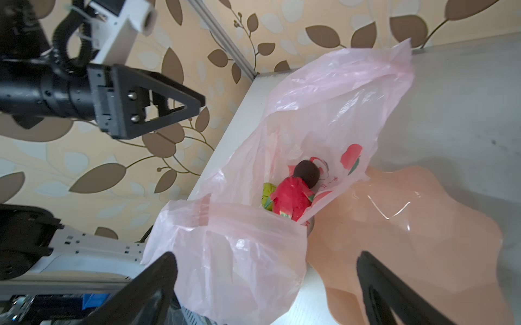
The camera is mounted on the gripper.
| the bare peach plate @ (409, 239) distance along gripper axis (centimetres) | 15.8 |
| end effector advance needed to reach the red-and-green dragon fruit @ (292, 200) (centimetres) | 23.7 |
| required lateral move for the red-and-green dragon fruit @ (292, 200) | right |
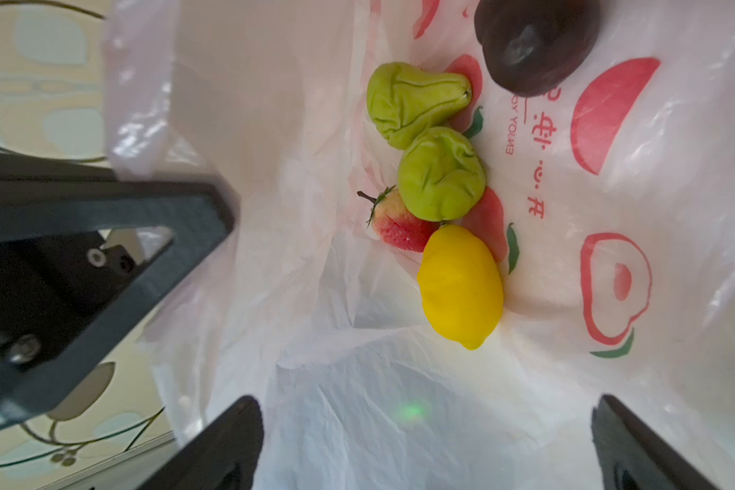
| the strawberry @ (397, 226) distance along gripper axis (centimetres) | 19.8 |
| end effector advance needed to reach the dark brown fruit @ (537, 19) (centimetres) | 12.9 |
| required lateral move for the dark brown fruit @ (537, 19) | right |
